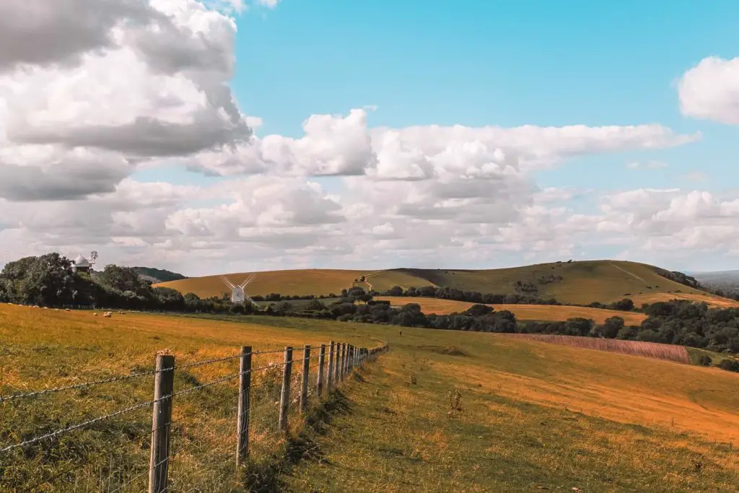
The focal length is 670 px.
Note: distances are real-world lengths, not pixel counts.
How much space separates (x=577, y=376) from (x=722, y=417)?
22098 millimetres

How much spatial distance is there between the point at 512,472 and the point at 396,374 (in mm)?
22960

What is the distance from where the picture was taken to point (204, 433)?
14188 mm

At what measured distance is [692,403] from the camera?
69.3 metres

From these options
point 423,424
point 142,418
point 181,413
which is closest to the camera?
point 142,418

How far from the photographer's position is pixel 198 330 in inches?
2847

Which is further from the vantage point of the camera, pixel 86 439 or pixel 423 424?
pixel 423 424

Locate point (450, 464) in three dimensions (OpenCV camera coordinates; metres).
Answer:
(1.91, 5.12, 15.84)

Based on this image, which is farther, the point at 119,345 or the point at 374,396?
the point at 119,345

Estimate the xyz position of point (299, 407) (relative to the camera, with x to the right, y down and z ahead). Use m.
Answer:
(-1.75, 4.04, 16.91)

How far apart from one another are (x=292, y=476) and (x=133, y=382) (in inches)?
379

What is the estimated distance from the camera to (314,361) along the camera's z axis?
119ft

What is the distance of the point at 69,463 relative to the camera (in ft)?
34.8

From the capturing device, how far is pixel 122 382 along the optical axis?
19.8 meters

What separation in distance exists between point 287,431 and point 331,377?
7.47 m

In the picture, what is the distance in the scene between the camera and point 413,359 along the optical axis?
61.3 metres

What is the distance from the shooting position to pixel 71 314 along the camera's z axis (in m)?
62.9

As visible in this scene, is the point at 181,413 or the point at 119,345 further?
the point at 119,345

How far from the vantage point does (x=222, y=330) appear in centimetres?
7781

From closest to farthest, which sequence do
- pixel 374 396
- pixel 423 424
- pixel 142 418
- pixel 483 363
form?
pixel 142 418
pixel 423 424
pixel 374 396
pixel 483 363

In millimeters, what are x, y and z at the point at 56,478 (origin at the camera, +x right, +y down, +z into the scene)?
(-4619, 3420, 9945)

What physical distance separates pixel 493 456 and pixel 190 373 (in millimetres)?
11841

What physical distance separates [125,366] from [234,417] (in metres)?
7.17
